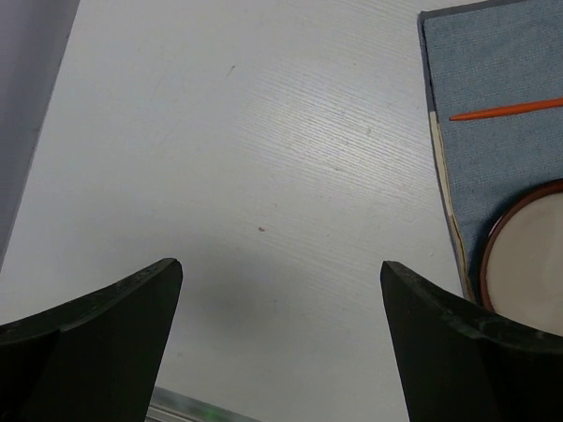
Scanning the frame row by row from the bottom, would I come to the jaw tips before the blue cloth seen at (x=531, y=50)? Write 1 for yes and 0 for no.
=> 1
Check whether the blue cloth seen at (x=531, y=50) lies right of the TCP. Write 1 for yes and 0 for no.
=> 1
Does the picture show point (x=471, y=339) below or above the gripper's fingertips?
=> below
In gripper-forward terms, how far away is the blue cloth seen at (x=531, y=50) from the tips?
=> around 11.8 inches
